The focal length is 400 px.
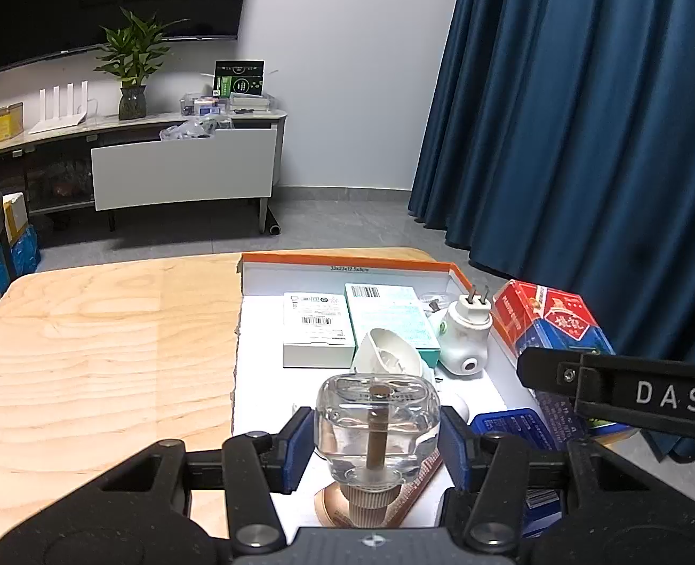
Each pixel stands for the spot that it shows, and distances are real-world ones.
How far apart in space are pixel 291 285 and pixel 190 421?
0.18 meters

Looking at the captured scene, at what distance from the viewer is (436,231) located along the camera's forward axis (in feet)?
5.72

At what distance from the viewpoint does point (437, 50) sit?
156.0 centimetres

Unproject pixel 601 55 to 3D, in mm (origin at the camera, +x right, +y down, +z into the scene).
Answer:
(724, -705, 860)

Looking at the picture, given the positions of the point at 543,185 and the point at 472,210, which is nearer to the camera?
the point at 543,185

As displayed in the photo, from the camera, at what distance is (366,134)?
1719mm

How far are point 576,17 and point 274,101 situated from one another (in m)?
1.19

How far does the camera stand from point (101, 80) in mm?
1183

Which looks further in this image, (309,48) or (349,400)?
(309,48)

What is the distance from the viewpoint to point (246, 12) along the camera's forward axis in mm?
1275

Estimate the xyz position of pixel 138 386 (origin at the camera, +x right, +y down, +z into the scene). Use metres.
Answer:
(-0.167, 0.077, 0.276)

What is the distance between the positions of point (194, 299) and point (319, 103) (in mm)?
1428

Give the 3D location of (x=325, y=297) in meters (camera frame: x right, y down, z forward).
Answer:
(-0.020, 0.014, 0.365)

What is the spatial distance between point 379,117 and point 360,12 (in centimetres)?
50.3

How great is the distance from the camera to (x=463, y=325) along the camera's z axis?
31.1cm

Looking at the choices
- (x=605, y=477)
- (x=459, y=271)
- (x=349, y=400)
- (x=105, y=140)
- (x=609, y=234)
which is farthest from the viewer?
(x=105, y=140)

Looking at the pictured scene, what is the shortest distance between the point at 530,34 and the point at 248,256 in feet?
4.43

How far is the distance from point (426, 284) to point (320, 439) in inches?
12.31

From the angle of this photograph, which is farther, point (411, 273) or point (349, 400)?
point (411, 273)

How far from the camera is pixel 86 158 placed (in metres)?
1.09

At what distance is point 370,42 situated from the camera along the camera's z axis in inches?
58.43

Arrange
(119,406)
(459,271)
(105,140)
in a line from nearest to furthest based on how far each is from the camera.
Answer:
(119,406), (459,271), (105,140)

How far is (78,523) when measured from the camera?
51mm
